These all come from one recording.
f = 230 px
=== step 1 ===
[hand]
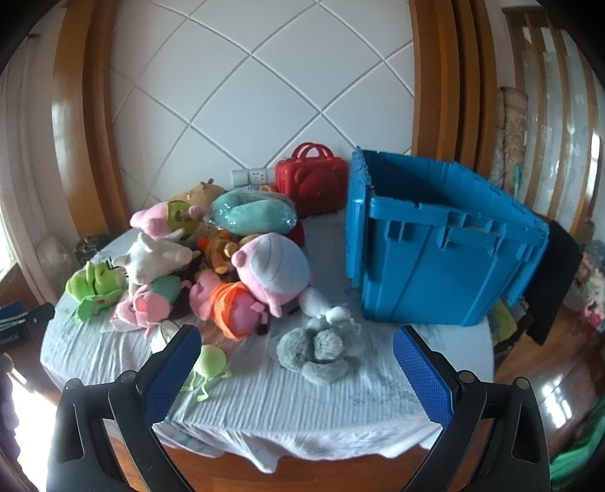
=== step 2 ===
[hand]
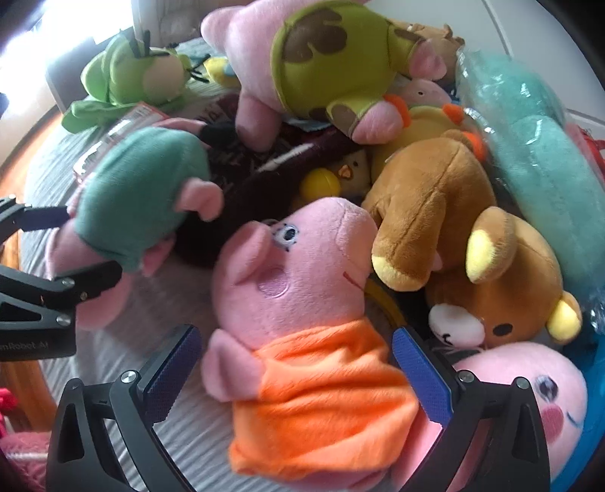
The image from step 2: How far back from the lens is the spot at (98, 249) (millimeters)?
106
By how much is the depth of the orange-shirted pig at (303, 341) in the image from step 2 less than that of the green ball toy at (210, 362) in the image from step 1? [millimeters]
268
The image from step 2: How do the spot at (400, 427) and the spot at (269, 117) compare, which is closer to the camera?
spot at (400, 427)
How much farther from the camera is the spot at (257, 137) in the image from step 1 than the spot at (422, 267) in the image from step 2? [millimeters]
825
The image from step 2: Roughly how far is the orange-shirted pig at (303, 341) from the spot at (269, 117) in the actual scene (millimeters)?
196
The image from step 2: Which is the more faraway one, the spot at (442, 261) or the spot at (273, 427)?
spot at (442, 261)
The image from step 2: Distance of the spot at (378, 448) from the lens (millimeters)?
71
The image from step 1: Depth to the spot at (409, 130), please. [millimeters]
909
